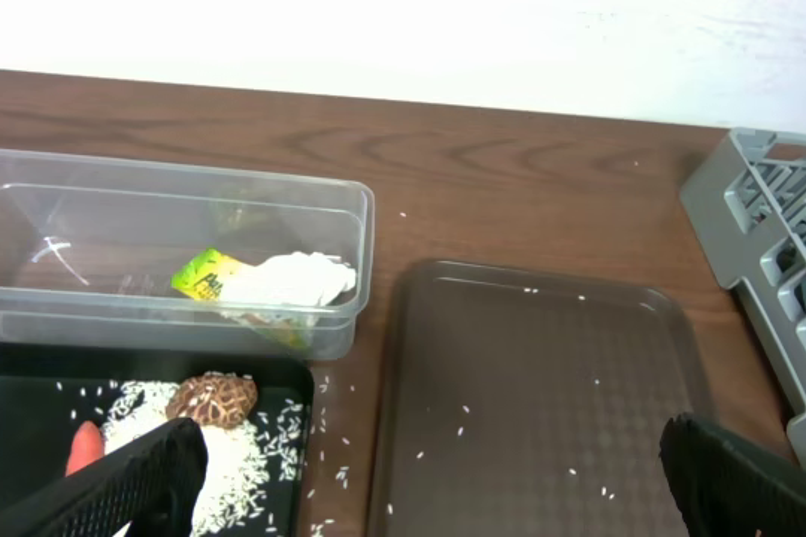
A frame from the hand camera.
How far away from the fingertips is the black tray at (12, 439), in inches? 15.8 inches from the fingertips.
